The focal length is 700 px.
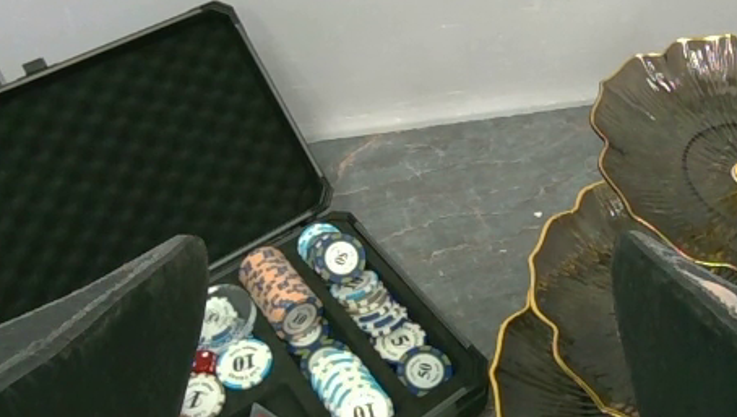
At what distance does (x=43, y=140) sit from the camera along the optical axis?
1.912 feet

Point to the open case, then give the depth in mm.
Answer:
(64, 177), 586 mm

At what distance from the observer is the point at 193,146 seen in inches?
24.04

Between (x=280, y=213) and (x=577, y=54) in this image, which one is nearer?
(x=280, y=213)

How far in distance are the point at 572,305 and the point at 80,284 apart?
38.9cm

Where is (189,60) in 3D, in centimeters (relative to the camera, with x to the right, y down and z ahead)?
(-15.4, -12.8, 61.2)

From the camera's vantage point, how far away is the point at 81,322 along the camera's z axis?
100mm

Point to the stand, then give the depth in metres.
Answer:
(689, 94), 0.351 metres

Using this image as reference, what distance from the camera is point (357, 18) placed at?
2.292ft

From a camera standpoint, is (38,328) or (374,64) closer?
(38,328)

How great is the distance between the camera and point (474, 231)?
64.1 centimetres

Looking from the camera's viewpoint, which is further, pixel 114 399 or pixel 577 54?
pixel 577 54

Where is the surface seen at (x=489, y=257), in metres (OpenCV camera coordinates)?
(0.107, 0.042, 0.618)

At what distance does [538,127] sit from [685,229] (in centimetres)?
44.6

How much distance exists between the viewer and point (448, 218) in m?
0.656

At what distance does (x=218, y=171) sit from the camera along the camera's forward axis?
24.09 inches

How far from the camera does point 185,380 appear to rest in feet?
0.461

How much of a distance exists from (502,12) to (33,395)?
676mm

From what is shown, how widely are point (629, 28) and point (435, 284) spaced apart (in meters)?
0.353
